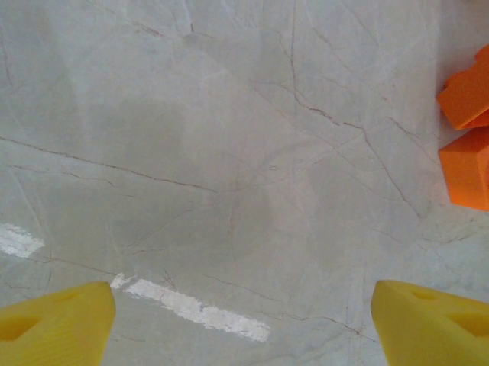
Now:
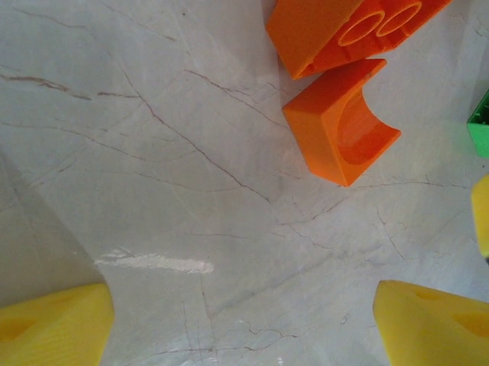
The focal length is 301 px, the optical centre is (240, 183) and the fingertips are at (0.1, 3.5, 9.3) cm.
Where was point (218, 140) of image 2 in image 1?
[396, 164]
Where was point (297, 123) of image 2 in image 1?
[448, 162]
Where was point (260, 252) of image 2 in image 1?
[407, 257]
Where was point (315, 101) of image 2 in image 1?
[468, 147]
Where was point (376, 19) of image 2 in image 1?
out of view
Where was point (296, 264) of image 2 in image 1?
[431, 279]
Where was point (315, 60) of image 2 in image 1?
[476, 118]
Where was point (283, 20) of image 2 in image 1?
[454, 94]
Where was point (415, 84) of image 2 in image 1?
out of view
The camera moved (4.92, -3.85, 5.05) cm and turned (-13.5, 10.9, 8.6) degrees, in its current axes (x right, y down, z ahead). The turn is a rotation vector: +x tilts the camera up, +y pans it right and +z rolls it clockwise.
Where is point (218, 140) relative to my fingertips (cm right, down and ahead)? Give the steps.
Match in image 1: (396, 164)
Lens distortion: small
With the camera's turn undone = (396, 164) rotated by (13.5, -10.9, -8.6) degrees = (325, 76)
Shift in x = 325 - 218 = 107 px
Pixels from centre = 325 - 240 = 85 px
Depth = (focal length * move right - pixels from centre * move ahead) / shift = (301 * 4.92 - 85 * 5.05) / 107 = (1480.92 - 429.25) / 107 = 1051.67 / 107 = 9.8 cm
Right of the camera = (x - centre x) * depth / focal length = (218 - 240) * 9.8 / 301 = -0.7 cm
Down from the camera = (y - centre y) * depth / focal length = (140 - 183) * 9.8 / 301 = -1.4 cm
From the fingertips = (right, down, depth) - fingertips = (-0.7, -1.4, 9.8) - (0.1, 3.5, 9.3) = (-0.8, -4.9, 0.5) cm
If I closed now, would that point be between the fingertips? no
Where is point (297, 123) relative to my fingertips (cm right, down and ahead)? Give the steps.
Match in image 1: (448, 162)
Lens distortion: small
With the camera's turn undone = (448, 162) rotated by (13.5, -10.9, -8.6) degrees = (371, 68)
Shift in x = 371 - 297 = 74 px
Pixels from centre = 371 - 240 = 131 px
Depth = (focal length * move right - pixels from centre * move ahead) / shift = (301 * 4.92 - 131 * 5.05) / 74 = (1480.92 - 661.55) / 74 = 819.37 / 74 = 11.1 cm
Right of the camera = (x - centre x) * depth / focal length = (297 - 240) * 11.1 / 301 = 2.1 cm
Down from the camera = (y - centre y) * depth / focal length = (123 - 183) * 11.1 / 301 = -2.2 cm
From the fingertips = (right, down, depth) - fingertips = (2.1, -2.2, 11.1) - (0.1, 3.5, 9.3) = (2.0, -5.7, 1.8) cm
If I closed now, would that point be between the fingertips? no
